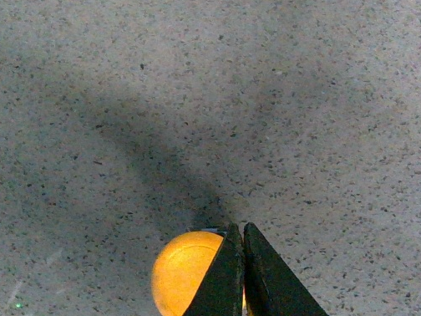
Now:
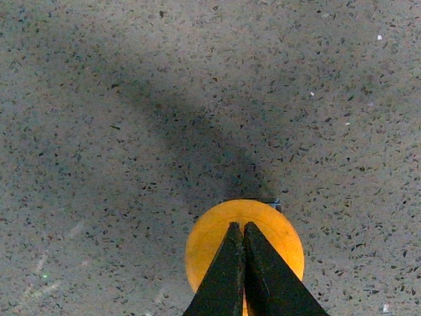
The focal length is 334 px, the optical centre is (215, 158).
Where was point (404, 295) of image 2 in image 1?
[344, 312]
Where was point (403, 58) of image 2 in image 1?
[341, 110]
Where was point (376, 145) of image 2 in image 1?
[320, 182]
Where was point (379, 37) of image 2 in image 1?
[322, 92]
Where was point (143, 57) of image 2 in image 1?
[124, 102]
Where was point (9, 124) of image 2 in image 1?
[1, 158]
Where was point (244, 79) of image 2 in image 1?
[211, 123]
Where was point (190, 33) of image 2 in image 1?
[166, 83]
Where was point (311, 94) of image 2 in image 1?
[267, 138]
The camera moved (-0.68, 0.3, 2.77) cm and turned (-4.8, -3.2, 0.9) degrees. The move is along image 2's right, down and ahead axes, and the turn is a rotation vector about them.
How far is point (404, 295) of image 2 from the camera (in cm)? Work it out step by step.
In image 1: (344, 312)
Lens distortion: small
With the camera's turn undone = (344, 312) rotated by (4.8, 3.2, -0.9) degrees = (363, 280)
Shift in x = 363 - 404 = -41 px
Pixels from centre = 363 - 215 = 148 px
Depth = (focal length * move right - pixels from centre * move ahead) / shift = (334 * (-0.68) - 148 * 2.77) / (-41) = (-227.12 - 409.96) / (-41) = -637.08 / (-41) = 15.5 cm
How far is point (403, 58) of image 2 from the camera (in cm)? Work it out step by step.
In image 1: (341, 110)
Lens distortion: small
With the camera's turn undone = (341, 110) rotated by (4.8, 3.2, -0.9) degrees = (364, 77)
Shift in x = 364 - 403 = -39 px
Pixels from centre = 364 - 215 = 149 px
Depth = (focal length * move right - pixels from centre * move ahead) / shift = (334 * (-0.68) - 149 * 2.77) / (-39) = (-227.12 - 412.73) / (-39) = -639.85 / (-39) = 16.4 cm
